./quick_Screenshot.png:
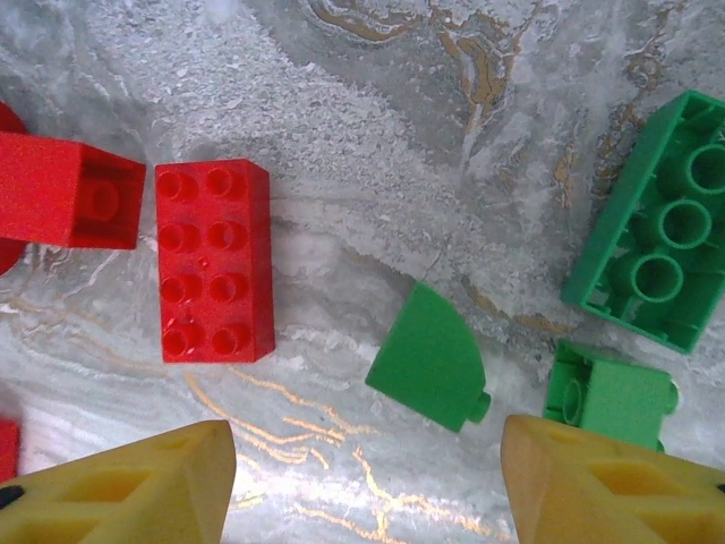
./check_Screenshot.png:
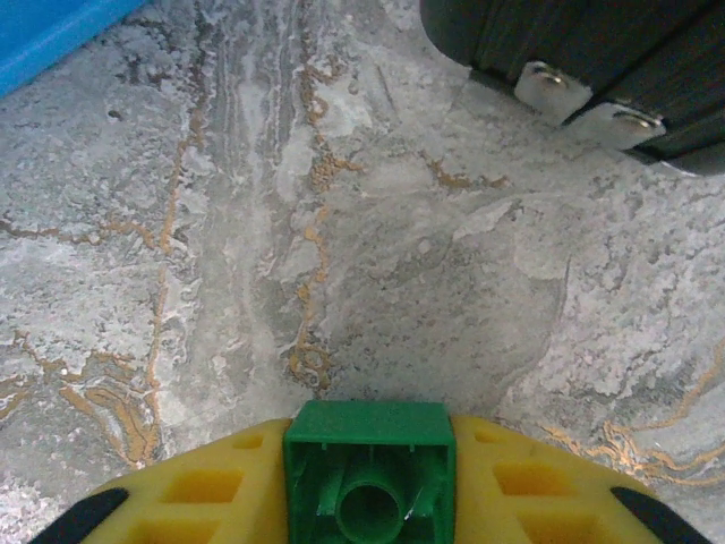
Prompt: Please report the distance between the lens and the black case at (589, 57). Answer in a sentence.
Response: It's 5.9 cm away.

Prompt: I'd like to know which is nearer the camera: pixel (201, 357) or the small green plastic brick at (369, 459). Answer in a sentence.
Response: The small green plastic brick at (369, 459) is in front.

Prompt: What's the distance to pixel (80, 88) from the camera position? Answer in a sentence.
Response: It's 10.7 cm away.

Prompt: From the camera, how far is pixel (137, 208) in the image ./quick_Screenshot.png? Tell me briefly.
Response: Around 16.0 cm.

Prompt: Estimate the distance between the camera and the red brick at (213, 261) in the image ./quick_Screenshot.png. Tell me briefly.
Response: Close to 13.8 cm.

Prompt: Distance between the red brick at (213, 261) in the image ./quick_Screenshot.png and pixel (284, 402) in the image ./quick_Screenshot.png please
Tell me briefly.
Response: Estimated: 5.6 cm.

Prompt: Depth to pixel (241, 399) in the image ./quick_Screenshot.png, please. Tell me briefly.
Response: 15.8 cm.

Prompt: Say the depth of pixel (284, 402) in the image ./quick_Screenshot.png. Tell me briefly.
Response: Approximately 15.6 cm.

